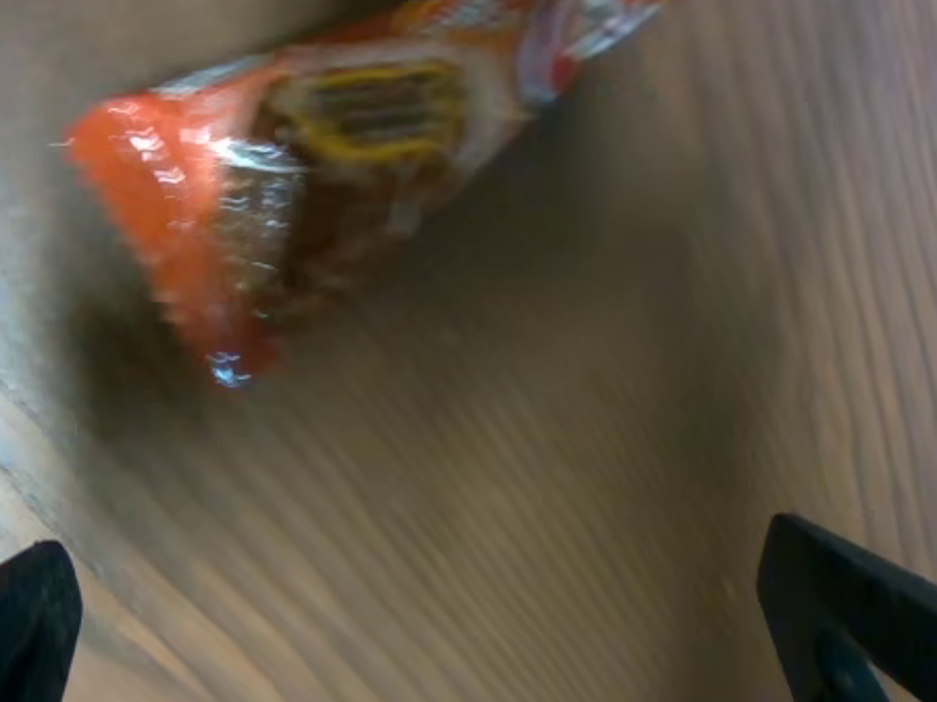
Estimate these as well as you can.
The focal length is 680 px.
My fingers reach the orange snack packet near (336, 138) once I move 0.012 metres left, 0.054 metres up and 0.049 metres forward.
